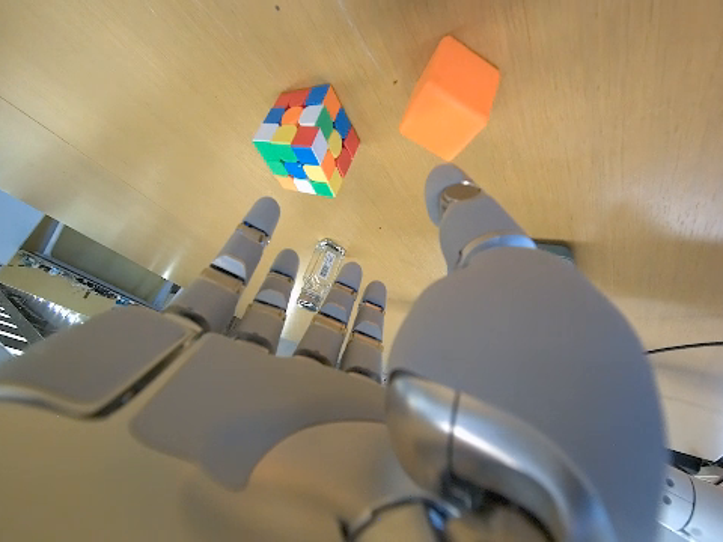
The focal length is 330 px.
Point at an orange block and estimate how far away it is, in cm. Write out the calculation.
Pixel: (448, 97)
Endpoints: (418, 81), (487, 121)
Apparent size = √((487 - 418)² + (121 - 81)²) = 80 px
Actual size ≈ 4.6 cm
Depth = focal length × actual size / apparent size = 330 × 4.6 / 80 = 19.0 cm
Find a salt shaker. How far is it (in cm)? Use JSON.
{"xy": [326, 268], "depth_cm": 49.9}
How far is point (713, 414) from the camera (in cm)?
58.0
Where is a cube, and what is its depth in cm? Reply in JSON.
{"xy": [306, 139], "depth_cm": 25.1}
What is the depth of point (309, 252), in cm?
57.4
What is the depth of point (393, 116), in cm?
27.3
